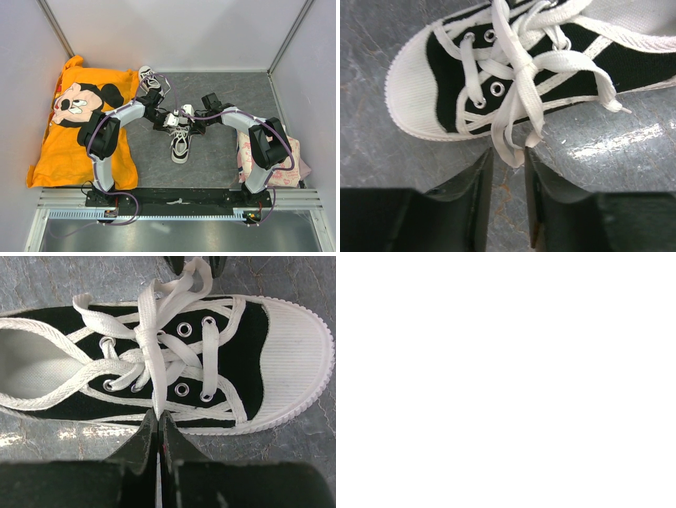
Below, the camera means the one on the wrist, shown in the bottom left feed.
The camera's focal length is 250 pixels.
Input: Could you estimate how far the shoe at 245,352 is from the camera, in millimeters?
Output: approximately 153 mm
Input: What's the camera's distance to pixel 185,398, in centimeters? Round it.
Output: approximately 15 cm
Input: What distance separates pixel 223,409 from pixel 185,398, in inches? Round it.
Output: approximately 1 in
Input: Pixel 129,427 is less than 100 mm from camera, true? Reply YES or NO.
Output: NO
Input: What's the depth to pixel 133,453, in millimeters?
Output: approximately 85 mm
